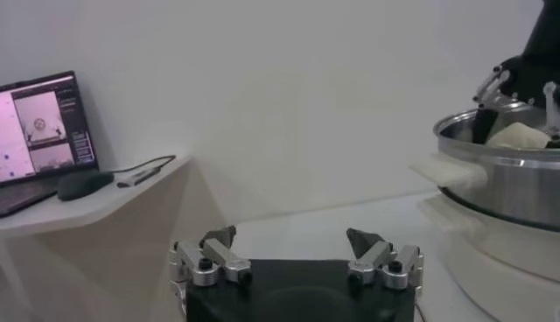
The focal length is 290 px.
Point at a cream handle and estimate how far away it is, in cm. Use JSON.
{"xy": [448, 171], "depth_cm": 29.6}
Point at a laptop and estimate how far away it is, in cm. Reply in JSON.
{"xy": [47, 151], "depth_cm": 73.6}
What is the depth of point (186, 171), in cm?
75.3
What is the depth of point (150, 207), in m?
0.79
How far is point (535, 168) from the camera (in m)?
0.24
